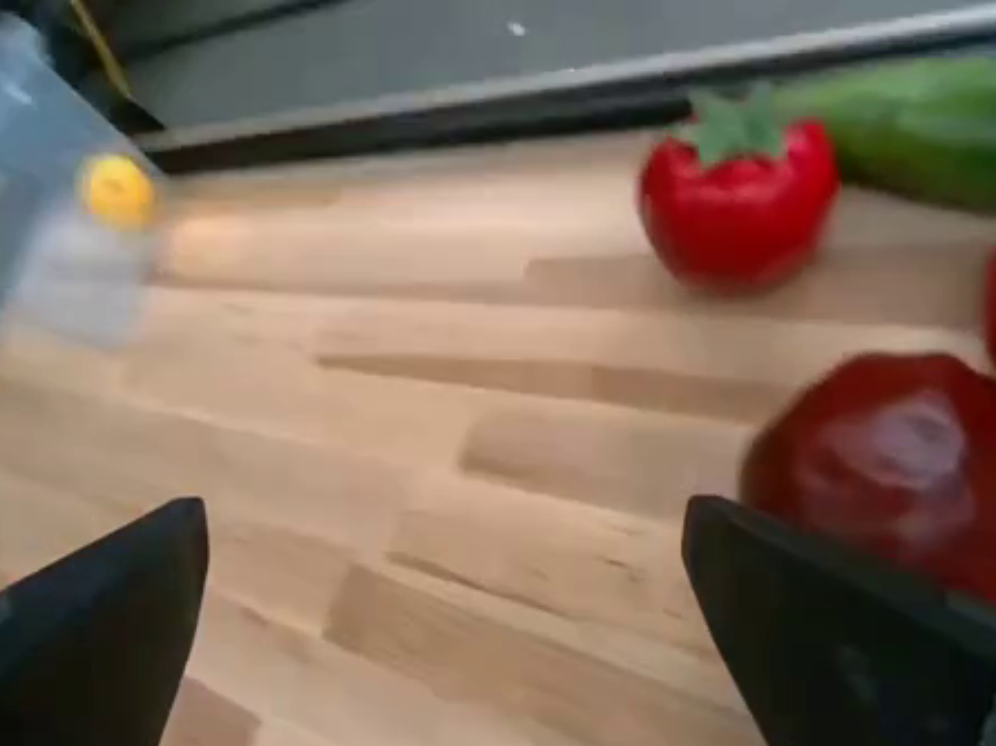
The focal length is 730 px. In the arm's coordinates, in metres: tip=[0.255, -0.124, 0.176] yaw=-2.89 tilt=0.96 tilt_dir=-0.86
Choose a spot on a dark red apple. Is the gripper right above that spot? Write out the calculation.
Dark red apple: at (914, 474)
Where the gripper would land: (716, 660)
Error right in the picture ≈ 0.067 m
Error up in the picture ≈ 0.033 m
Picture right, in the arm's axes = (cos(yaw), sin(yaw)) = (cos(-2.89), sin(-2.89)) = (-0.969, -0.249)
Picture up, in the arm's axes = (-sin(yaw), cos(yaw)) = (0.249, -0.969)
Move = error right × picture right + error up × picture up = 0.067 × (-0.969, -0.249) + 0.033 × (0.249, -0.969) = (-0.057, -0.049) m
New position = tip + move = (0.255, -0.124) + (-0.057, -0.049) = (0.198, -0.173) m
Distance to move = √((-0.057)² + (-0.049)²) = 0.075 m
Lined up (within 0.02 m)? 0.075 ≥ 0.02, so no
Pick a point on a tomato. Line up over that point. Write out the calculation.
Tomato: at (738, 190)
Where the gripper would land: (716, 660)
Error right in the picture ≈ 0.046 m
Error up in the picture ≈ 0.145 m
Picture right, in the arm's axes = (cos(yaw), sin(yaw)) = (cos(-2.89), sin(-2.89)) = (-0.969, -0.249)
Picture up, in the arm's axes = (-sin(yaw), cos(yaw)) = (0.249, -0.969)
Move = error right × picture right + error up × picture up = 0.046 × (-0.969, -0.249) + 0.145 × (0.249, -0.969) = (-0.008, -0.152) m
New position = tip + move = (0.255, -0.124) + (-0.008, -0.152) = (0.247, -0.276) m
Distance to move = √((-0.008)² + (-0.152)²) = 0.152 m
Lined up before the move (within 0.02 m)? 0.152 ≥ 0.02, so no
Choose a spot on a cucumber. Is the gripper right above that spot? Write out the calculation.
Cucumber: at (959, 117)
Where the gripper would land: (716, 660)
Error right in the picture ≈ 0.115 m
Error up in the picture ≈ 0.161 m
Picture right, in the arm's axes = (cos(yaw), sin(yaw)) = (cos(-2.89), sin(-2.89)) = (-0.969, -0.249)
Picture up, in the arm's axes = (-sin(yaw), cos(yaw)) = (0.249, -0.969)
Move = error right × picture right + error up × picture up = 0.115 × (-0.969, -0.249) + 0.161 × (0.249, -0.969) = (-0.071, -0.185) m
New position = tip + move = (0.255, -0.124) + (-0.071, -0.185) = (0.184, -0.309) m
Distance to move = √((-0.071)² + (-0.185)²) = 0.198 m
Lined up (within 0.02 m)? 0.198 ≥ 0.02, so no
